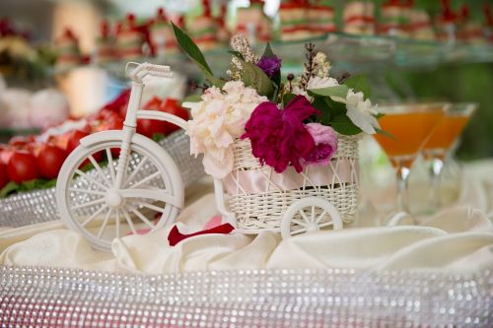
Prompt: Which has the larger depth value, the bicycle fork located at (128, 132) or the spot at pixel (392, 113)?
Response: Looks like the spot at pixel (392, 113).

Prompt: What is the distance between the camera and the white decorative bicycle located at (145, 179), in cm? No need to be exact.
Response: 99 centimetres, roughly.

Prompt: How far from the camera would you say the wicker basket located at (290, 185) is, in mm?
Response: Close to 929 millimetres.

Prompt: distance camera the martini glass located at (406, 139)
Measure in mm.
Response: About 1228 millimetres from the camera.

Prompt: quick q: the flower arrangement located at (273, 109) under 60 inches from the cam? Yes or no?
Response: yes

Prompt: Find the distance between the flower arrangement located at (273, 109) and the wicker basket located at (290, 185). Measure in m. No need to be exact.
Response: I get 0.08 metres.

